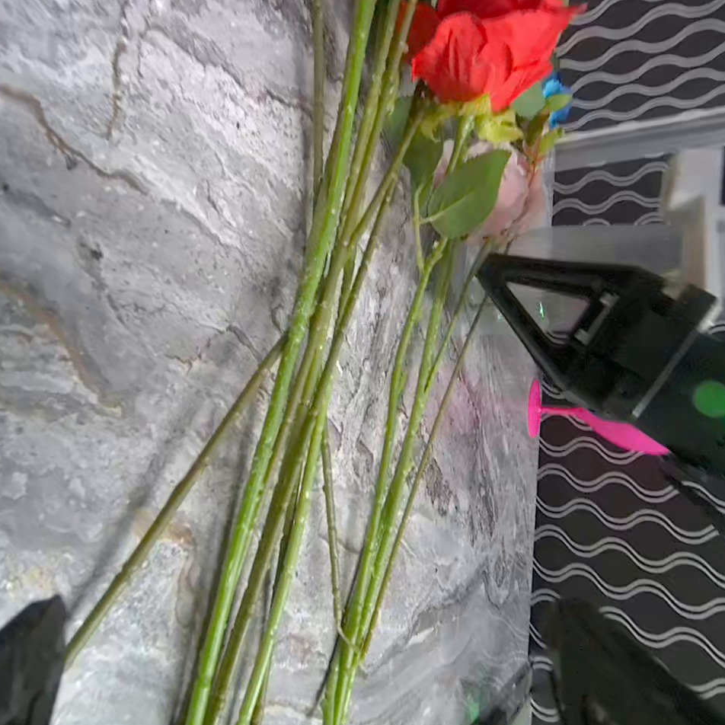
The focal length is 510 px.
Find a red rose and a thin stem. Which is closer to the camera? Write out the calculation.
Red rose: at (482, 46), depth: about 22.4 cm
Thin stem: at (258, 375), depth: about 18.7 cm
Comparison: 18.7 < 22.4
Closer to the camera: thin stem
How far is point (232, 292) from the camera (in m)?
0.194
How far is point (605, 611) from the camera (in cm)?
67.9
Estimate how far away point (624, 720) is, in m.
0.076
